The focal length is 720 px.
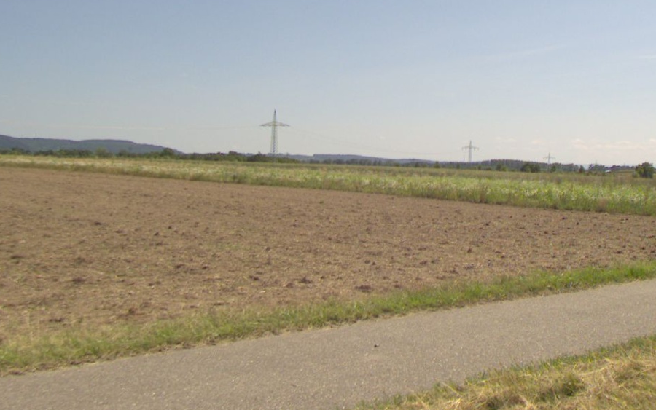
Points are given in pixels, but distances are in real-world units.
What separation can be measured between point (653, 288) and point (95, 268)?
10.1 meters

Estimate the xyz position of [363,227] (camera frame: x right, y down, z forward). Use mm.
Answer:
(1198, 700, 23744)

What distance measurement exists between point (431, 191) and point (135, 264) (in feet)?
109

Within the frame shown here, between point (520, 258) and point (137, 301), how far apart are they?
9.22m

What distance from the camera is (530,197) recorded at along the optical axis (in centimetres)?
4233

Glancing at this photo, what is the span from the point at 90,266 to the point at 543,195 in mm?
32599

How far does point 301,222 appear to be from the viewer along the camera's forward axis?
24907 mm

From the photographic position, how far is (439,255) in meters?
17.1

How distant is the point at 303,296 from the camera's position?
9945 mm

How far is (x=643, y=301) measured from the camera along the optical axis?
10.6 meters

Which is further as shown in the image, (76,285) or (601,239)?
(601,239)

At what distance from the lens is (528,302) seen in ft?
34.4

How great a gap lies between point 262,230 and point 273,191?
907 inches

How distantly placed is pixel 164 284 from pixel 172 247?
4.81m

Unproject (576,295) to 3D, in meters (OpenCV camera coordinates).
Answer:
(3.89, 1.36, 11.05)

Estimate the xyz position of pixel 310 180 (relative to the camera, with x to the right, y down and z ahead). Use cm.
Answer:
(-138, -200, 5977)

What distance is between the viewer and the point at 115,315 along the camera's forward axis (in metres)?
10.0

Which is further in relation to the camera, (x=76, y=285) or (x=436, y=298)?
(x=76, y=285)

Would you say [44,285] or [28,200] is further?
[28,200]

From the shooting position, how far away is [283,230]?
72.0 ft

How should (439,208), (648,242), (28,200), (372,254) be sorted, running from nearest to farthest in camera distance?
(372,254) → (648,242) → (28,200) → (439,208)

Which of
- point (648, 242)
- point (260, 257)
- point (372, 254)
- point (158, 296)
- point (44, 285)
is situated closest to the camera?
point (158, 296)

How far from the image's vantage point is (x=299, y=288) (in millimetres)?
12214
